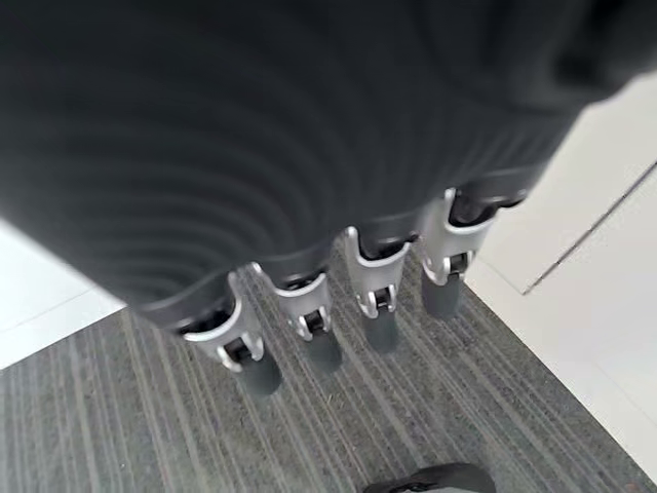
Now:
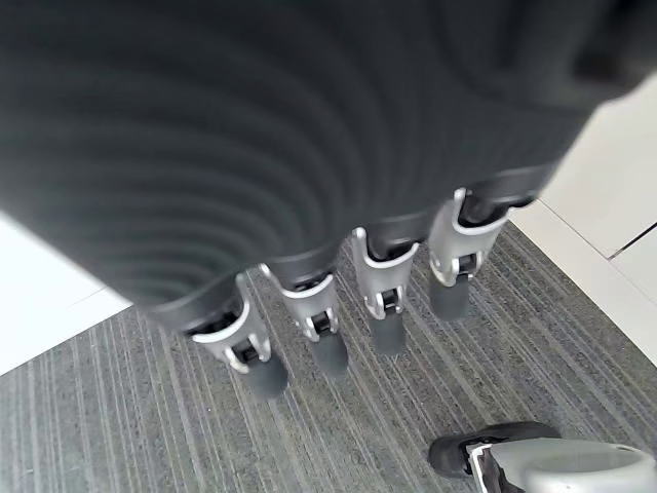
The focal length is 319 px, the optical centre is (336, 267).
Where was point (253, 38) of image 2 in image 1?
on the gripper
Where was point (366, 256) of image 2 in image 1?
moved
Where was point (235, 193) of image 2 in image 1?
on the gripper
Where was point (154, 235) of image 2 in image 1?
on the gripper
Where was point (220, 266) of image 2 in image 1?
on the gripper
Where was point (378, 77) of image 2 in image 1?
on the gripper
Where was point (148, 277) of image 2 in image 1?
on the gripper
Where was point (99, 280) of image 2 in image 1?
on the gripper
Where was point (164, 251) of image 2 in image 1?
on the gripper
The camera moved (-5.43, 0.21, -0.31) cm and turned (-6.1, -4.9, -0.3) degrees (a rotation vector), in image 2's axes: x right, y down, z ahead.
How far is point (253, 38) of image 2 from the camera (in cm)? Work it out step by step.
In image 1: it moves with the camera, so can't triangulate
Depth ≈ 4.8 cm
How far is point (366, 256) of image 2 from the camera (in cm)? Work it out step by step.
In image 1: it moved, so can't triangulate
Depth ≈ 12.7 cm
